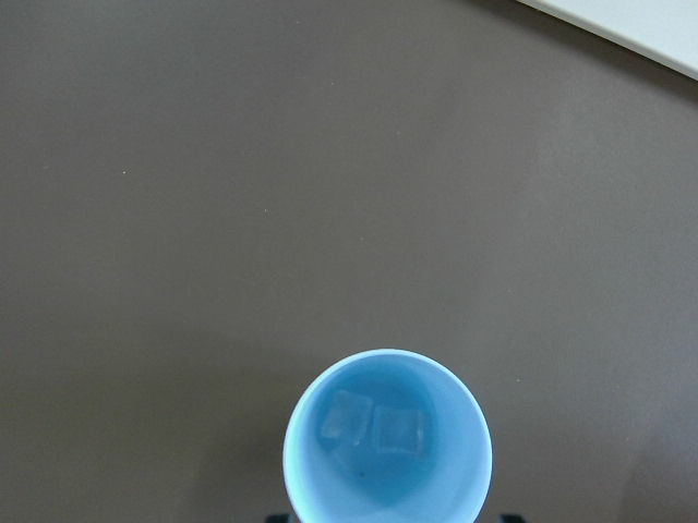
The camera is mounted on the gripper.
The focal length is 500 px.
Now find how far the spot at x=24, y=377 is from the spot at x=624, y=259. (Unit: centimeters) Round it. Answer: It comes to 33 cm.
Looking at this photo, what's the depth of the spot at x=577, y=505 in centimeters? Round it. Answer: About 26 cm.
In this image, is the spot at x=24, y=377 over 20 cm away from the camera? Return a boolean. Answer: True
How far away does the spot at x=411, y=180 sit from the point where this was shot in centimeters? Round it. Answer: Roughly 29 cm from the viewpoint.
I want to know how far the spot at x=624, y=259 is from the camera. (Unit: centimeters) Round it. Answer: I'd say 29 cm.
